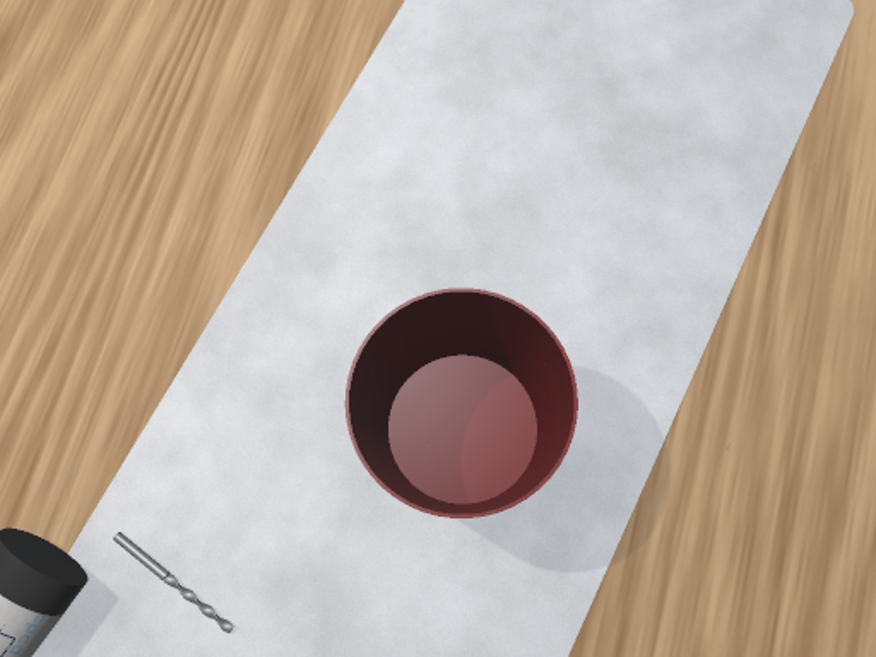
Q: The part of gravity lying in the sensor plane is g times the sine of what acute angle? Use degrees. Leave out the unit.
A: 15
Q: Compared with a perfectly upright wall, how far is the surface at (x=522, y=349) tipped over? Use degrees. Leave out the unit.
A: 5
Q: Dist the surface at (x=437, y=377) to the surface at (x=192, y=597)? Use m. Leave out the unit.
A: 0.152
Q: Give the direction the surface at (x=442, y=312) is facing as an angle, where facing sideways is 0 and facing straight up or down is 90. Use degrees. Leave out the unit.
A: 4
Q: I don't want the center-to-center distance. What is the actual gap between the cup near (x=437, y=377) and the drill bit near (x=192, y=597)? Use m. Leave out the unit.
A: 0.101
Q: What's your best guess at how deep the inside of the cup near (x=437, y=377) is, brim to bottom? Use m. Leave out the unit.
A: 0.081
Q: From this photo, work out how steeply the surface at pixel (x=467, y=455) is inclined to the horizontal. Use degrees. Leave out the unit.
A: 0
